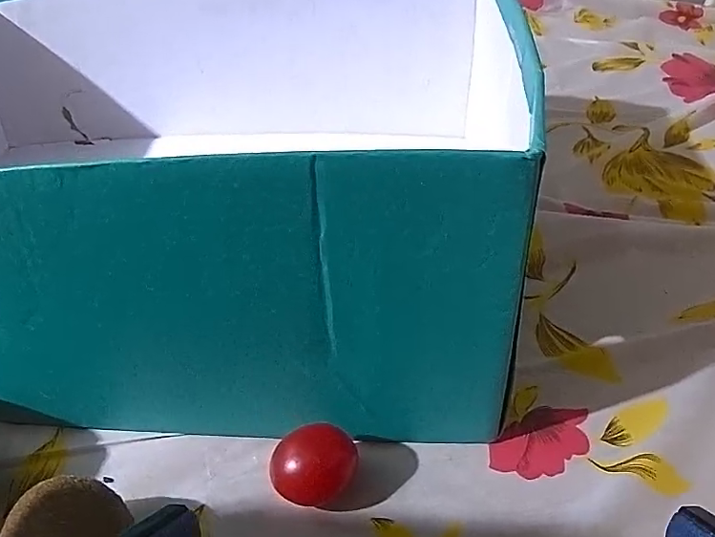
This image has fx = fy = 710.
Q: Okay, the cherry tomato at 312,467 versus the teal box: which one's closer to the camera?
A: The teal box.
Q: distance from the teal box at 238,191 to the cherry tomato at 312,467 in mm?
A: 86 mm.
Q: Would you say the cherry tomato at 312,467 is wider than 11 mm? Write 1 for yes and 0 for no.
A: 1
